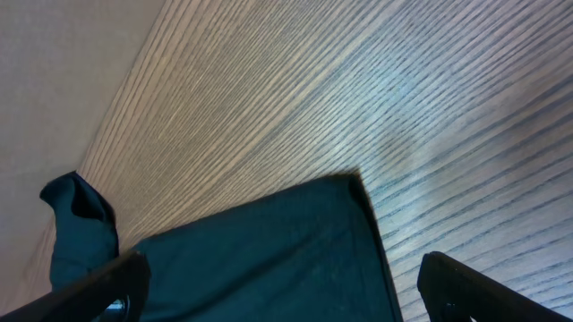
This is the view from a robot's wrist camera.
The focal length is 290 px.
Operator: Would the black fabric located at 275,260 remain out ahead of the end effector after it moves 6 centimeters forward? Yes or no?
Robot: Yes.
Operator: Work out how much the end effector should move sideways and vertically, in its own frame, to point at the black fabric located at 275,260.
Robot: Left by 0.9 centimeters, down by 12.3 centimeters.
